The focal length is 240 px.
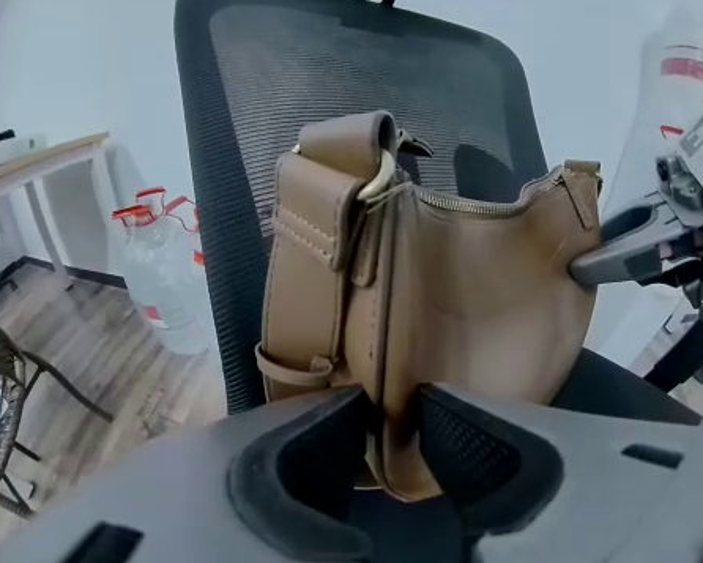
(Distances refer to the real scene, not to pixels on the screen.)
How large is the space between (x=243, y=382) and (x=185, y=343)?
746 mm

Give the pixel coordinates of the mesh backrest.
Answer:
(289, 74)

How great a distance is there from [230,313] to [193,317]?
58.6 centimetres

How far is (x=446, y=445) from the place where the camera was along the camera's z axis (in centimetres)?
8.8

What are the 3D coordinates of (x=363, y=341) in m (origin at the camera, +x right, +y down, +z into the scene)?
(0.005, 0.028, 0.108)

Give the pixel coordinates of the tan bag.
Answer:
[432, 297]

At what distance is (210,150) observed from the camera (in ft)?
0.51

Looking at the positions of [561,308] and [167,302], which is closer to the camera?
[561,308]

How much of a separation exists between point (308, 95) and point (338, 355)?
0.22 meters

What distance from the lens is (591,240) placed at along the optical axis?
0.460 ft

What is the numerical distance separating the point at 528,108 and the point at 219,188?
45.9 cm

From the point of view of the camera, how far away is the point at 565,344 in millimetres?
156

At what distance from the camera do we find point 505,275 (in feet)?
0.46

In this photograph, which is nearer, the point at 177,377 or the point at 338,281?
the point at 338,281

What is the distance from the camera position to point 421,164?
210 millimetres

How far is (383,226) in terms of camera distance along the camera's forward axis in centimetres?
10.0

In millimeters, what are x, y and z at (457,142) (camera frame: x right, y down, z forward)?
(116, -157, 225)

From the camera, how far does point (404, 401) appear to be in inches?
4.17

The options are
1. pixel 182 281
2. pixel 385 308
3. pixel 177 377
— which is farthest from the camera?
pixel 177 377
